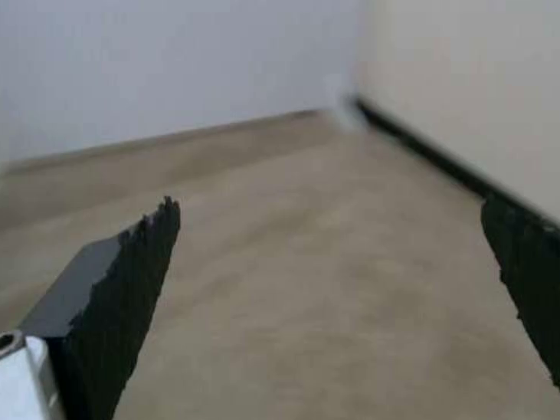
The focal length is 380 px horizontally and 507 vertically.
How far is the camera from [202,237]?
67.8 cm

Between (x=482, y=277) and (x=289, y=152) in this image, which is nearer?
(x=482, y=277)

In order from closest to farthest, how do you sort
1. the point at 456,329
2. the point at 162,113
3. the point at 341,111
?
the point at 456,329
the point at 162,113
the point at 341,111

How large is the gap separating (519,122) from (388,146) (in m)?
0.353

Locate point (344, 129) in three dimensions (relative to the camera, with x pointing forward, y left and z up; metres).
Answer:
(1.134, -0.198, 0.185)

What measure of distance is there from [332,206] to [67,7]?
57.0 centimetres

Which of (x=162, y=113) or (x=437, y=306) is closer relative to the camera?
(x=437, y=306)

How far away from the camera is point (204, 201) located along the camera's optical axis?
0.755 metres

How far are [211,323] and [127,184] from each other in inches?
11.86

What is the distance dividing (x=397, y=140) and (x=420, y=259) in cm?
48.5

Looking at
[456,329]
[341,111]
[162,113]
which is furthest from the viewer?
[341,111]

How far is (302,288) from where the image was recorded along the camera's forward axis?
0.632 m

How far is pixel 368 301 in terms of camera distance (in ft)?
2.077

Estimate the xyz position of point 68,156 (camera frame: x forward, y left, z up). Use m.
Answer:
(0.775, 0.423, 0.080)

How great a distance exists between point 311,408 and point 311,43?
2.579 ft

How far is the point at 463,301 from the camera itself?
672 millimetres

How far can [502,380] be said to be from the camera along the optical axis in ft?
1.825

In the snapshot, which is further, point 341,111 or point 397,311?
point 341,111

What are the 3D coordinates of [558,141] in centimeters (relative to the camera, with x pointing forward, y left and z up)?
(81.8, -64.2, 11.9)

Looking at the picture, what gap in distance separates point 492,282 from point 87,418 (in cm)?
80.4

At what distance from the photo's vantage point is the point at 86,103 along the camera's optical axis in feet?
2.457

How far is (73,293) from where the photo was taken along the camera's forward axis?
0.272 ft

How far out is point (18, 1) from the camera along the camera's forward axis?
24.72 inches
